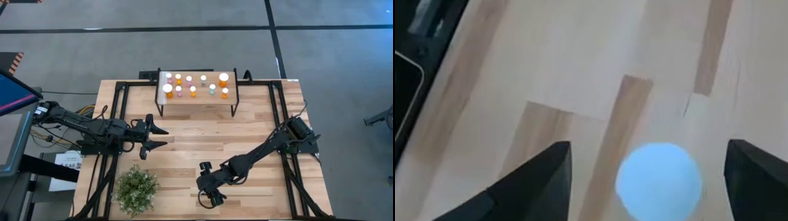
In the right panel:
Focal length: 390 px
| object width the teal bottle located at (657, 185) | 0.026 m |
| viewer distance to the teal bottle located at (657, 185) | 0.121 m |
